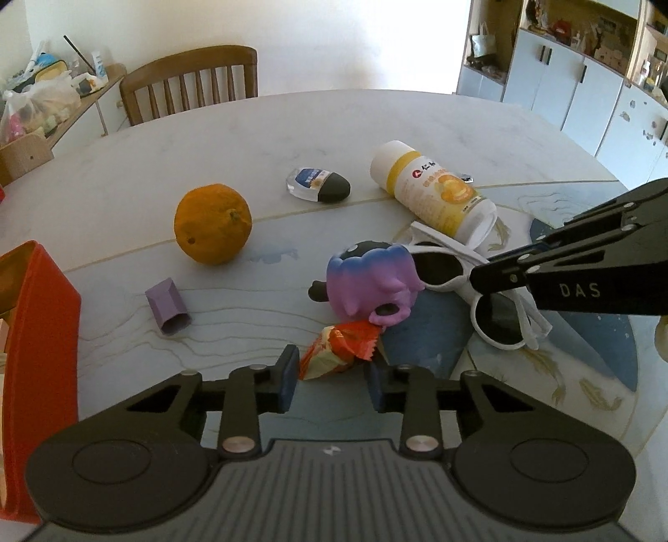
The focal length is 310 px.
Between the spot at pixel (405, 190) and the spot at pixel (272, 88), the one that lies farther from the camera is the spot at pixel (272, 88).
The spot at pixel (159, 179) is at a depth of 28 centimeters.
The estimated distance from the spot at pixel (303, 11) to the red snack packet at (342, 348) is 111 centimeters.
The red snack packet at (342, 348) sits 14 centimeters from the camera.
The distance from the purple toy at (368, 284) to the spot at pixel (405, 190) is 11 centimeters.
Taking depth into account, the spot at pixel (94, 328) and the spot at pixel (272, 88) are 106 centimeters apart.
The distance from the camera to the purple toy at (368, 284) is 15 centimeters.
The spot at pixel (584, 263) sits 10 centimeters from the camera.
